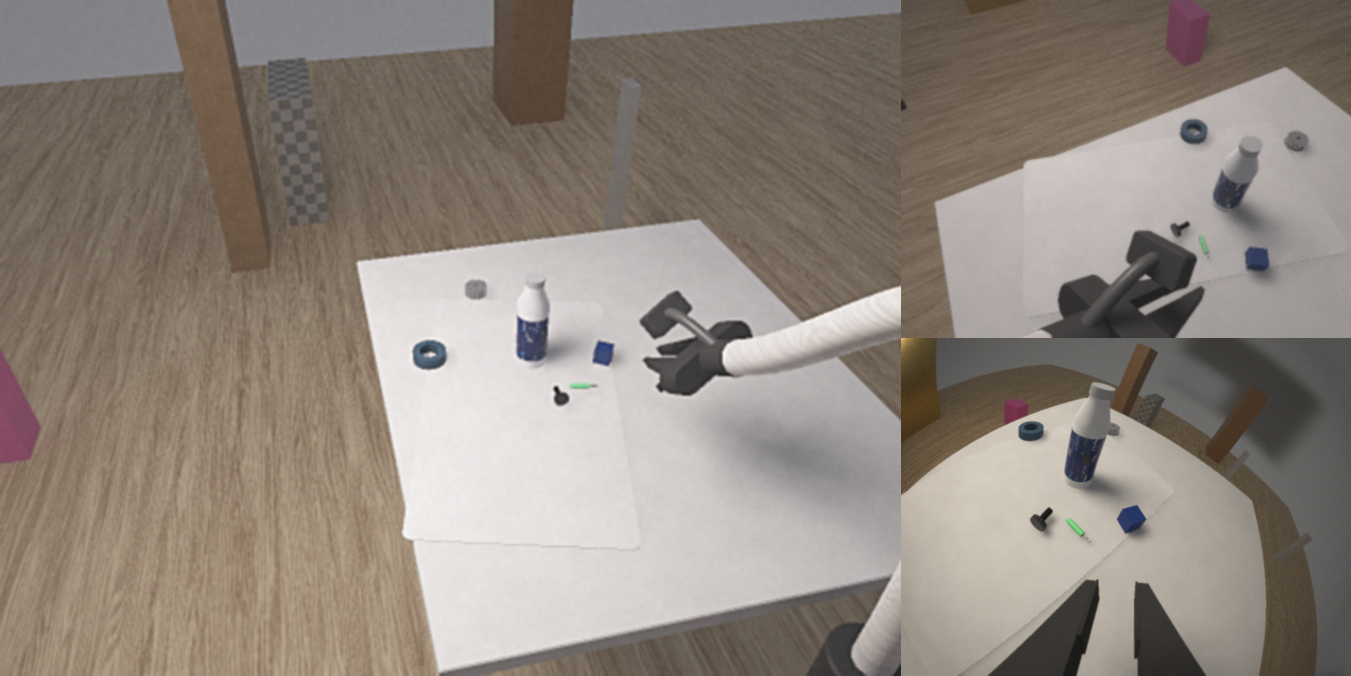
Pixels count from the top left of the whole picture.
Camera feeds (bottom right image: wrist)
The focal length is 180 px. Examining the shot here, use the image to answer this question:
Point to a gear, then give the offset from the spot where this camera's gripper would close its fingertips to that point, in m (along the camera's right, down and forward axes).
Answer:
(1114, 430), offset (-0.025, -0.240, 0.327)

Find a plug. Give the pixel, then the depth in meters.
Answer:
[1076, 529], 0.225 meters

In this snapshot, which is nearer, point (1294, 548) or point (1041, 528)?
point (1041, 528)

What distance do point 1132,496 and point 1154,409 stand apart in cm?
212.6

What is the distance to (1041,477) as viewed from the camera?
0.27 meters

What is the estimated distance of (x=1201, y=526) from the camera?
33.8 centimetres

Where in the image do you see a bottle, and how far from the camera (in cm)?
(1089,436), 20.7 cm

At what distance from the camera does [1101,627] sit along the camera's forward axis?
0.17m

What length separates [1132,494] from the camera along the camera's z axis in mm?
317

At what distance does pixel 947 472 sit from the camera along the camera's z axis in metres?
0.19

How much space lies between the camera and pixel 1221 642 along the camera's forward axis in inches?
7.57

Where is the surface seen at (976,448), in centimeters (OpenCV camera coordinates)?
(-29.4, -11.5, 24.6)

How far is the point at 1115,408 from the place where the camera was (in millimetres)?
1849

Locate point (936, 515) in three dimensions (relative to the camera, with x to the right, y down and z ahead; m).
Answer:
(-0.275, 0.012, 0.148)

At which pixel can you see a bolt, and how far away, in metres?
[1040,520], 0.196 metres

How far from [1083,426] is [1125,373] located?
6.237 feet

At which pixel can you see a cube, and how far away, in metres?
[1130,518], 0.244 metres

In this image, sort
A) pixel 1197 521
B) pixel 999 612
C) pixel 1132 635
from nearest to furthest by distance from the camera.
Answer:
pixel 999 612 < pixel 1132 635 < pixel 1197 521

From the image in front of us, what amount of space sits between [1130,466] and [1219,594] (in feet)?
1.00

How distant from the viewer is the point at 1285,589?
1567mm

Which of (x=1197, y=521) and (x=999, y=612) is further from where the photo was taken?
(x=1197, y=521)

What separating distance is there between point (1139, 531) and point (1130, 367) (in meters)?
1.94
